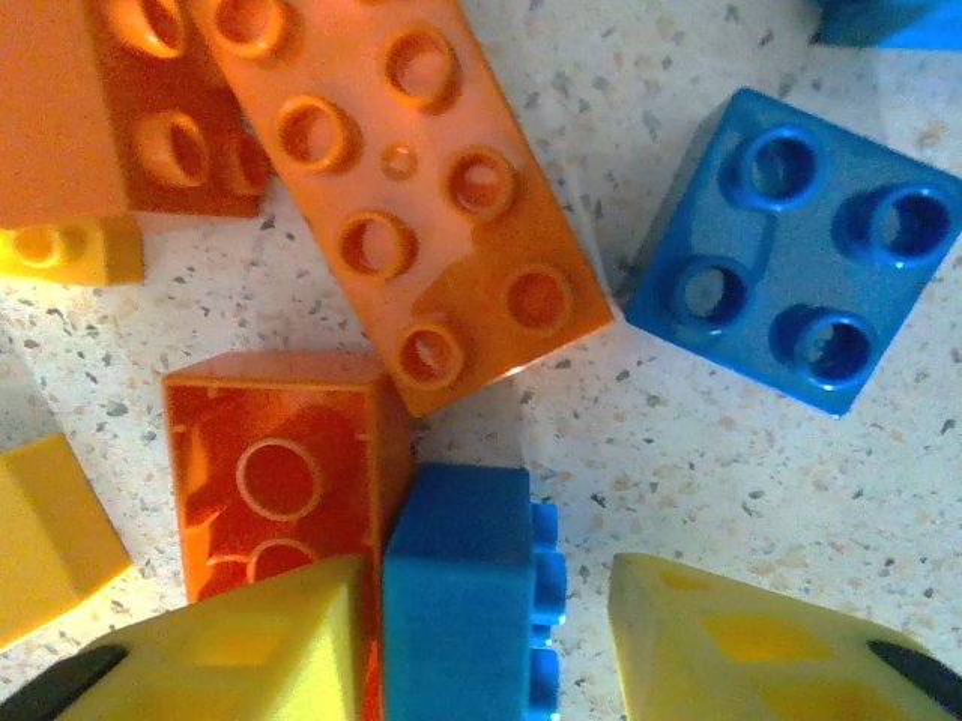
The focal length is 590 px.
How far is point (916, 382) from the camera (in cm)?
9.1
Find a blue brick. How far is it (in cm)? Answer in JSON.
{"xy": [800, 239], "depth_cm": 7.1}
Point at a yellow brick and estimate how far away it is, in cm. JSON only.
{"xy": [62, 549], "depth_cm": 10.7}
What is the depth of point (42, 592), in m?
0.104
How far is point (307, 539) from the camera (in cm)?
9.0
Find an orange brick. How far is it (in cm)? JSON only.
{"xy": [376, 105], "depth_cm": 7.4}
